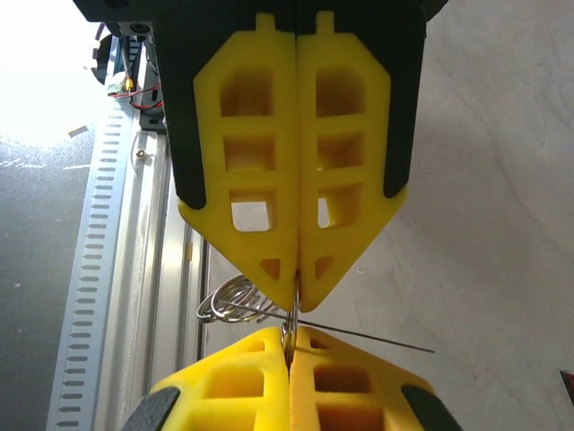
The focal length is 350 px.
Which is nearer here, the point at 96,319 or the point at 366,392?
the point at 366,392

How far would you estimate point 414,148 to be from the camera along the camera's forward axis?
435 millimetres

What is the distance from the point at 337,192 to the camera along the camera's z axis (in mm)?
81

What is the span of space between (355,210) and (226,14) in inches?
1.84

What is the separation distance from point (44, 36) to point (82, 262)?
29.0cm

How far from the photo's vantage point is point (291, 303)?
0.08m

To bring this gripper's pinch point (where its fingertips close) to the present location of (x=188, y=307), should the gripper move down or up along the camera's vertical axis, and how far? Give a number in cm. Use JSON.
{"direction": "down", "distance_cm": 5.7}

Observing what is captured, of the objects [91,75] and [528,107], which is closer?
[91,75]

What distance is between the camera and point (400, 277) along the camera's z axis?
1.273 feet

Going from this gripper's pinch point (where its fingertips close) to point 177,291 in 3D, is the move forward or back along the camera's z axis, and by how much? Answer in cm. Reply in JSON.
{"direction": "forward", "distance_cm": 26.8}

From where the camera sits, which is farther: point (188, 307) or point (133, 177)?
point (133, 177)

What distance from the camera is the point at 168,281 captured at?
363mm

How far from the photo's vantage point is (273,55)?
0.06 metres

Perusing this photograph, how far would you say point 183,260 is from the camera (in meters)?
0.37

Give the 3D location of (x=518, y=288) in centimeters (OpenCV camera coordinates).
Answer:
(26.8, 8.2, 39.7)

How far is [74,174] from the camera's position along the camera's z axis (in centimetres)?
38.4

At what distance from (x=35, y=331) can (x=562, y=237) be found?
1.934ft

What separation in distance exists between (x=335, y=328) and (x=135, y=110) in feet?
1.10

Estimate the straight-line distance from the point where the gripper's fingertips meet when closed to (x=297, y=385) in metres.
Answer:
0.03

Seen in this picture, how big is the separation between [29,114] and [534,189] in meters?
0.61

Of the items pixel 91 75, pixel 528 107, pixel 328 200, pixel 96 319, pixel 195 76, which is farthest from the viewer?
pixel 528 107

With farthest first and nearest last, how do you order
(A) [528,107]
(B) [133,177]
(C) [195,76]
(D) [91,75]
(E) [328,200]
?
1. (A) [528,107]
2. (D) [91,75]
3. (B) [133,177]
4. (E) [328,200]
5. (C) [195,76]

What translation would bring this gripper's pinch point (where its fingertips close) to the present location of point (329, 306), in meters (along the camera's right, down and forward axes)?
(0.048, 0.060, 0.279)

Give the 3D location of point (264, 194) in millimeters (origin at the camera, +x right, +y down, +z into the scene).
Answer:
(-4, -5, 76)

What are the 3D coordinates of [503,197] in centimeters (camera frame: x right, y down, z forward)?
(27.0, -2.4, 42.8)

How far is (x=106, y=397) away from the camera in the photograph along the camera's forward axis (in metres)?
0.33

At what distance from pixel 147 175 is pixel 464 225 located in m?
0.37
